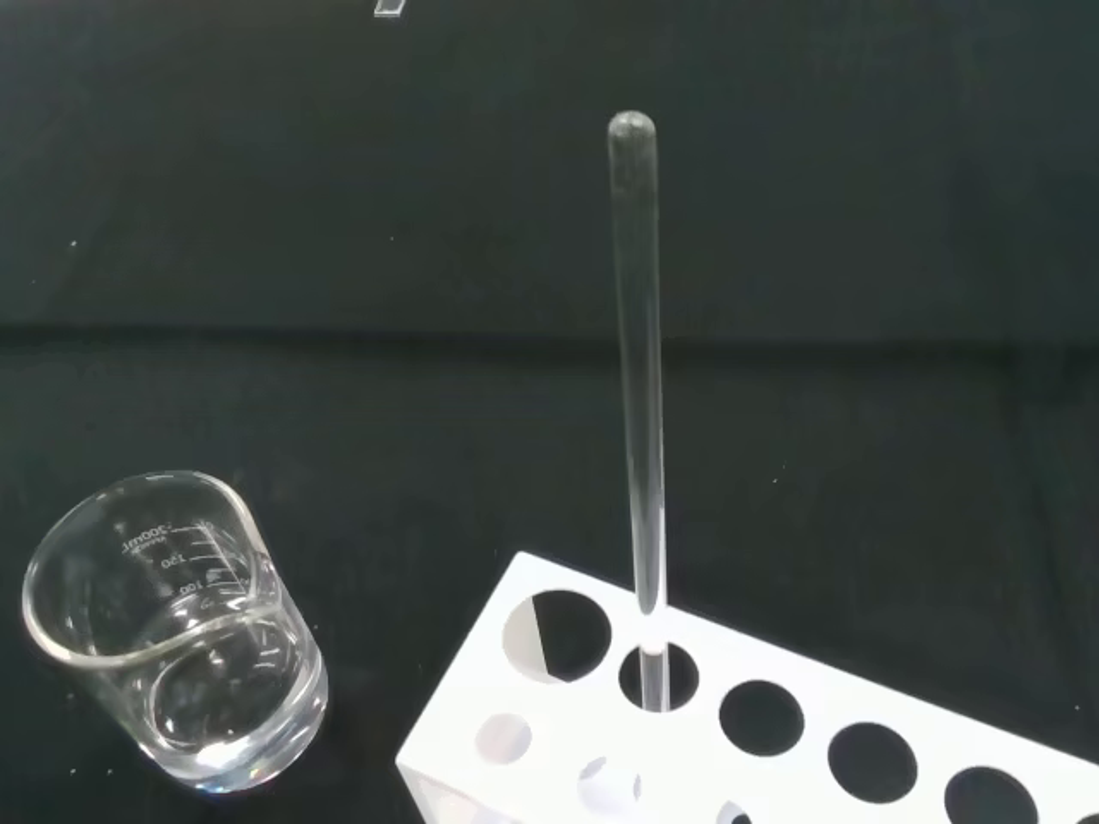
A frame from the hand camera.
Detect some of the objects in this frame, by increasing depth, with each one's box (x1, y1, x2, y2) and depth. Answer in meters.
1. glass stirring rod: [608, 112, 670, 712], 0.172 m
2. white test tube rack: [397, 553, 1099, 824], 0.278 m
3. clear glass beaker: [22, 470, 328, 793], 0.362 m

